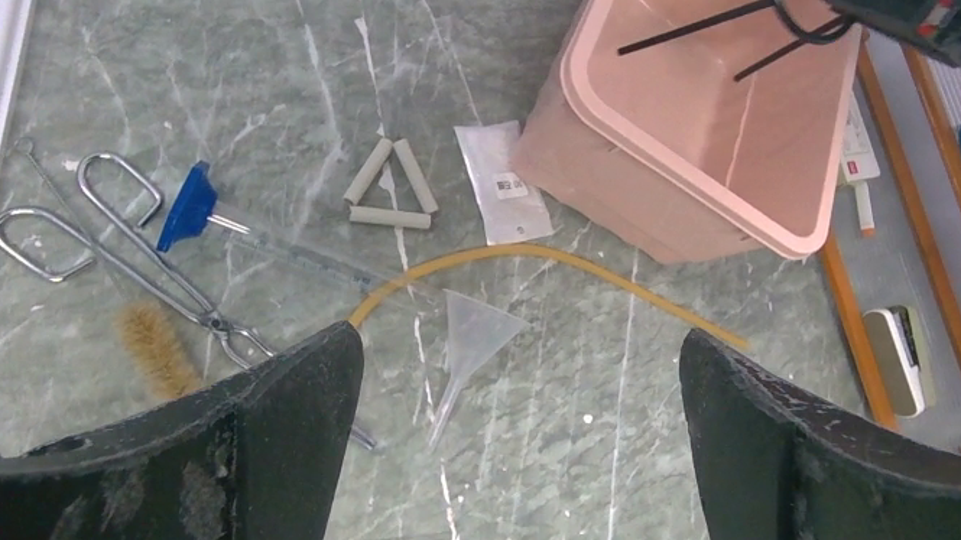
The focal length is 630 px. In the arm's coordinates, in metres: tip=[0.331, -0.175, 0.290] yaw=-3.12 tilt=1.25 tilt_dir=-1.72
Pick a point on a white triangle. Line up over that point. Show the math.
White triangle: at (389, 217)
Spot straight below the gripper: (325, 416)
Offset right in the image ≈ 0.025 m
Offset up in the image ≈ 0.133 m
Image right, in the arm's axes = (cos(yaw), sin(yaw)) = (cos(-3.12), sin(-3.12)) = (-1.000, -0.022)
Image up, in the arm's axes = (-sin(yaw), cos(yaw)) = (0.022, -1.000)
Move = offset right × image right + offset up × image up = 0.025 × (-1.000, -0.022) + 0.133 × (0.022, -1.000) = (-0.022, -0.134) m
Goal = tip + move = (0.331, -0.175) + (-0.022, -0.134) = (0.309, -0.309) m
Distance to move = √((-0.022)² + (-0.134)²) = 0.136 m
Lined up to begin with (within 0.02 m)? 0.136 ≥ 0.02, so no
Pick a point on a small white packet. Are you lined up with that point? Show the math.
Small white packet: at (502, 181)
Spot straight below the gripper: (325, 416)
Offset right in the image ≈ 0.107 m
Offset up in the image ≈ 0.181 m
Image right, in the arm's axes = (cos(yaw), sin(yaw)) = (cos(-3.12), sin(-3.12)) = (-1.000, -0.022)
Image up, in the arm's axes = (-sin(yaw), cos(yaw)) = (0.022, -1.000)
Move = offset right × image right + offset up × image up = 0.107 × (-1.000, -0.022) + 0.181 × (0.022, -1.000) = (-0.103, -0.183) m
Goal = tip + move = (0.331, -0.175) + (-0.103, -0.183) = (0.228, -0.358) m
Distance to move = √((-0.103)² + (-0.183)²) = 0.210 m
Lined up (within 0.02 m)? 0.210 ≥ 0.02, so no
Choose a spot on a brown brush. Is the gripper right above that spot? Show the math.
Brown brush: at (151, 347)
Spot straight below the gripper: (325, 416)
Offset right in the image ≈ -0.098 m
Offset up in the image ≈ 0.030 m
Image right, in the arm's axes = (cos(yaw), sin(yaw)) = (cos(-3.12), sin(-3.12)) = (-1.000, -0.022)
Image up, in the arm's axes = (-sin(yaw), cos(yaw)) = (0.022, -1.000)
Move = offset right × image right + offset up × image up = -0.098 × (-1.000, -0.022) + 0.030 × (0.022, -1.000) = (0.099, -0.028) m
Goal = tip + move = (0.331, -0.175) + (0.099, -0.028) = (0.430, -0.203) m
Distance to move = √(0.099² + (-0.028)²) = 0.103 m
Lined up (within 0.02 m)? 0.103 ≥ 0.02, so no
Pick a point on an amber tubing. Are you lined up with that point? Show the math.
Amber tubing: at (512, 253)
Spot straight below the gripper: (325, 416)
Offset right in the image ≈ 0.120 m
Offset up in the image ≈ 0.125 m
Image right, in the arm's axes = (cos(yaw), sin(yaw)) = (cos(-3.12), sin(-3.12)) = (-1.000, -0.022)
Image up, in the arm's axes = (-sin(yaw), cos(yaw)) = (0.022, -1.000)
Move = offset right × image right + offset up × image up = 0.120 × (-1.000, -0.022) + 0.125 × (0.022, -1.000) = (-0.117, -0.128) m
Goal = tip + move = (0.331, -0.175) + (-0.117, -0.128) = (0.214, -0.303) m
Distance to move = √((-0.117)² + (-0.128)²) = 0.173 m
Lined up (within 0.02 m)? 0.173 ≥ 0.02, so no
